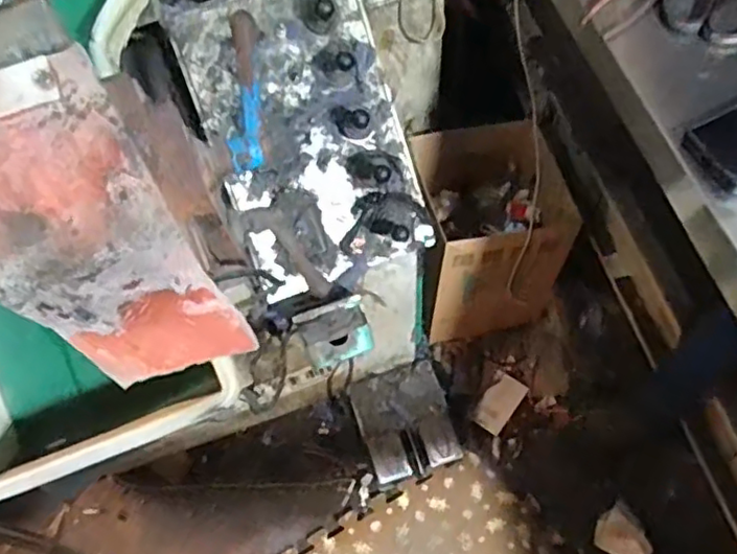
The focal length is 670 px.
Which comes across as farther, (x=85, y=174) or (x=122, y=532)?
(x=122, y=532)

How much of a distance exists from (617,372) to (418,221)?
0.705m

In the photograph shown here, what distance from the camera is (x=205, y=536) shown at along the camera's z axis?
130.7 centimetres

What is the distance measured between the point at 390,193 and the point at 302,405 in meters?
0.706

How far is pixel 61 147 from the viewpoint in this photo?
0.388 meters

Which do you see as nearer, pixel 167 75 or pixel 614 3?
pixel 614 3

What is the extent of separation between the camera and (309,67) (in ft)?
2.560

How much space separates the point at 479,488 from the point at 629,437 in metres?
0.296

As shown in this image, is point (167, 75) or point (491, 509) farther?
point (491, 509)

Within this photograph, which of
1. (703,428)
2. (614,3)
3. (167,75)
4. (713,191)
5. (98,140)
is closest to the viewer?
(98,140)

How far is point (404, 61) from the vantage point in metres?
1.129

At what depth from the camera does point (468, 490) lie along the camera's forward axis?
4.162 ft

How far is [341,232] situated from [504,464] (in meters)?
0.698

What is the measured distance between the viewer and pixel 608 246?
129.8cm

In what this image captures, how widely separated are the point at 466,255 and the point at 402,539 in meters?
0.539

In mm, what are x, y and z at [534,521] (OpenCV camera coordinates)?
(308, 453, 1234)

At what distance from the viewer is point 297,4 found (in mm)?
765

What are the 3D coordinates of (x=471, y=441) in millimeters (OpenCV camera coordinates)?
(204, 326, 1318)

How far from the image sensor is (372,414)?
4.314ft

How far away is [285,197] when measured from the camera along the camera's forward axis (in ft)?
2.591

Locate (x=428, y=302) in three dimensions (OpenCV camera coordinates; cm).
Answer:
(10.9, 4.8, 124.3)

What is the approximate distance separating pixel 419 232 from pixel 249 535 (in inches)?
30.84

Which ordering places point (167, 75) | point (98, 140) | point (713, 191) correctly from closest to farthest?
point (98, 140) → point (713, 191) → point (167, 75)
